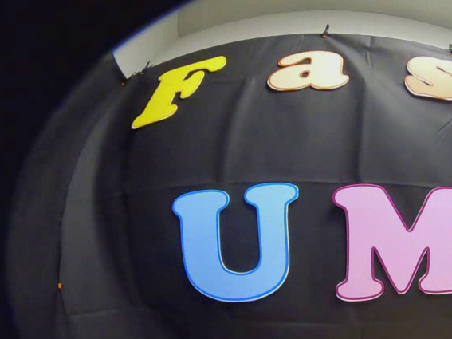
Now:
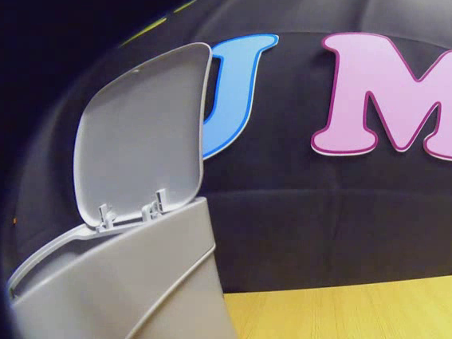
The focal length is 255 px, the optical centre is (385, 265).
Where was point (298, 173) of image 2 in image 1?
[328, 311]
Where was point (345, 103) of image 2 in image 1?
[357, 258]
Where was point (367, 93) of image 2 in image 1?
[372, 249]
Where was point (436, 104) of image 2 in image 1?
[425, 250]
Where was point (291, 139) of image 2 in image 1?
[321, 285]
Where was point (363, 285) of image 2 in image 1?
out of view
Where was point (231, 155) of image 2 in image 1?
[277, 295]
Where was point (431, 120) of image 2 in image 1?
[423, 263]
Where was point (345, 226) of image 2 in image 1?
out of view
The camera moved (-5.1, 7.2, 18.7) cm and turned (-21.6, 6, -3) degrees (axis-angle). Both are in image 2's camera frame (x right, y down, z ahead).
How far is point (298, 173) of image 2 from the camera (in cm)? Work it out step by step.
Same point in image 1: (328, 311)
Lens distortion: too large to triangulate
Depth by eye ~ 41.5 cm
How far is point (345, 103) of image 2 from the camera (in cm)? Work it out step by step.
Same point in image 1: (357, 258)
Lens distortion: too large to triangulate
Depth by eye ~ 35.4 cm
